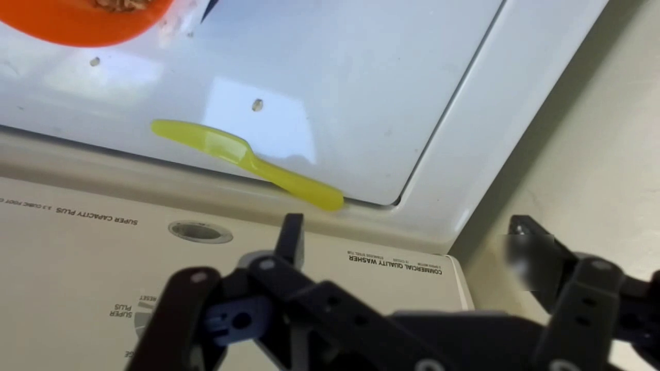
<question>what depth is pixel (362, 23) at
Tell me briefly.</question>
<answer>Its depth is about 27.7 cm.</answer>
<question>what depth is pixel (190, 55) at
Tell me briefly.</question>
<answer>Its depth is about 26.6 cm.</answer>
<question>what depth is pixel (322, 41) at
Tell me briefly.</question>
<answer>Its depth is about 27.8 cm.</answer>
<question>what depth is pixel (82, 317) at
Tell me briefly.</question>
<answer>Its depth is about 24.5 cm.</answer>
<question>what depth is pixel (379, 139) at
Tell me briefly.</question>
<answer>Its depth is about 33.4 cm.</answer>
